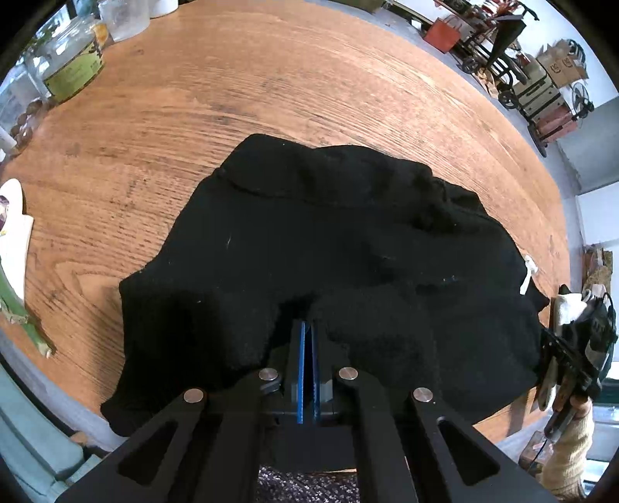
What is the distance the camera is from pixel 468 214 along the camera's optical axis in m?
0.20

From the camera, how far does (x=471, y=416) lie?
172mm

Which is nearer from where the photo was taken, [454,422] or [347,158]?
[454,422]

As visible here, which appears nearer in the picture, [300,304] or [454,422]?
[454,422]

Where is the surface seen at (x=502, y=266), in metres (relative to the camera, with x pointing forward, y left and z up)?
(0.209, -0.224, -0.001)

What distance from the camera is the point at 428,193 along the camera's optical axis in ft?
0.64

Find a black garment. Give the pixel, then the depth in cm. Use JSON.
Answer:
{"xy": [329, 240], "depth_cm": 18.1}

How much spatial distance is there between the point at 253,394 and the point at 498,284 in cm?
27.0

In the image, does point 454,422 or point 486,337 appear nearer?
point 454,422

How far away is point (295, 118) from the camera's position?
213 millimetres

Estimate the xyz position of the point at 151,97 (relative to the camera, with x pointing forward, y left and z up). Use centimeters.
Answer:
(18.1, 17.8, 19.3)

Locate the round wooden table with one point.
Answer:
(271, 77)

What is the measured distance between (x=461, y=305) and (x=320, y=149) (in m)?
0.20

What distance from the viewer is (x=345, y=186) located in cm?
18.7

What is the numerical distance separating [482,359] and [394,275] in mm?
144

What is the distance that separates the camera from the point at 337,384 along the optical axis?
79 mm

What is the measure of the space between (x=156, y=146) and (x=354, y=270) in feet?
0.71

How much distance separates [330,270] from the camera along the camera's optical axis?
0.18 m

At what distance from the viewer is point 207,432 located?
5.8cm
